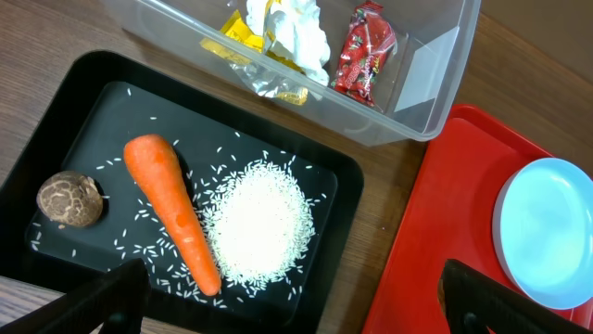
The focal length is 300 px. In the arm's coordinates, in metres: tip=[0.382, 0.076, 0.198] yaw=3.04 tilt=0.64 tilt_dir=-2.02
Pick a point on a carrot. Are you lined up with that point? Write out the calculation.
Carrot: at (151, 160)
Where the gripper would land if lowered straight down: (243, 231)
Error right in the picture ≈ -0.080 m
Error up in the picture ≈ 0.058 m
Picture right, in the arm's axes = (cos(yaw), sin(yaw)) = (cos(3.04), sin(3.04)) = (-0.995, 0.101)
Picture up, in the arm's axes = (-sin(yaw), cos(yaw)) = (-0.101, -0.995)
Move = error right · picture right + error up · picture up = -0.080 · (-0.995, 0.101) + 0.058 · (-0.101, -0.995) = (0.074, -0.066) m
Target = tip + move = (0.382, 0.076) + (0.074, -0.066) = (0.456, 0.010) m
Distance to move = √(0.074² + (-0.066)²) = 0.099 m
Lined up (within 0.02 m)? 0.099 ≥ 0.02, so no
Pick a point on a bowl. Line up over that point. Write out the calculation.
Bowl: at (542, 231)
Where the gripper would land if lowered straight down: (243, 231)
Error right in the picture ≈ 0.381 m
Error up in the picture ≈ -0.004 m
Picture right, in the arm's axes = (cos(yaw), sin(yaw)) = (cos(3.04), sin(3.04)) = (-0.995, 0.101)
Picture up, in the arm's axes = (-sin(yaw), cos(yaw)) = (-0.101, -0.995)
Move = error right · picture right + error up · picture up = 0.381 · (-0.995, 0.101) + (-0.004) · (-0.101, -0.995) = (-0.379, 0.042) m
Target = tip + move = (0.382, 0.076) + (-0.379, 0.042) = (0.003, 0.118) m
Distance to move = √((-0.379)² + 0.042²) = 0.381 m
Lined up before moving (within 0.02 m)? 0.381 ≥ 0.02, so no
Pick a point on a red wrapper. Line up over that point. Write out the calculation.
Red wrapper: at (369, 43)
Where the gripper would land if lowered straight down: (243, 231)
Error right in the picture ≈ 0.123 m
Error up in the picture ≈ 0.196 m
Picture right, in the arm's axes = (cos(yaw), sin(yaw)) = (cos(3.04), sin(3.04)) = (-0.995, 0.101)
Picture up, in the arm's axes = (-sin(yaw), cos(yaw)) = (-0.101, -0.995)
Move = error right · picture right + error up · picture up = 0.123 · (-0.995, 0.101) + 0.196 · (-0.101, -0.995) = (-0.142, -0.183) m
Target = tip + move = (0.382, 0.076) + (-0.142, -0.183) = (0.240, -0.107) m
Distance to move = √((-0.142)² + (-0.183)²) = 0.232 m
Lined up before moving (within 0.02 m)? 0.232 ≥ 0.02, so no
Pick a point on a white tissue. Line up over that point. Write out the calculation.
White tissue: at (301, 45)
Where the gripper would land if lowered straight down: (243, 231)
Error right in the picture ≈ 0.045 m
Error up in the picture ≈ 0.176 m
Picture right, in the arm's axes = (cos(yaw), sin(yaw)) = (cos(3.04), sin(3.04)) = (-0.995, 0.101)
Picture up, in the arm's axes = (-sin(yaw), cos(yaw)) = (-0.101, -0.995)
Move = error right · picture right + error up · picture up = 0.045 · (-0.995, 0.101) + 0.176 · (-0.101, -0.995) = (-0.063, -0.171) m
Target = tip + move = (0.382, 0.076) + (-0.063, -0.171) = (0.319, -0.095) m
Distance to move = √((-0.063)² + (-0.171)²) = 0.182 m
Lined up before moving (within 0.02 m)? 0.182 ≥ 0.02, so no
